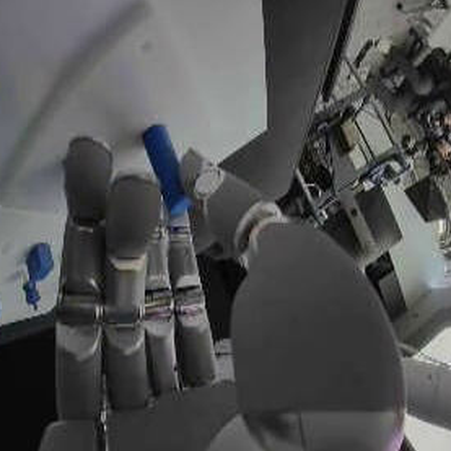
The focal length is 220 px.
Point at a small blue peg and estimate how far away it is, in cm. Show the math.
Position in the image: (165, 170)
Edges: (151, 125), (180, 212)
Span in the image = sqrt((180 - 151)**2 + (212 - 125)**2) = 92 px
Physical span ~ 4.5 cm
Depth = focal length * physical span / span in the image = 220 * 4.5 / 92 = 10.8 cm
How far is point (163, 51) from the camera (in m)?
0.082
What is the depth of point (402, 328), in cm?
250.9
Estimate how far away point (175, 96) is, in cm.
11.1
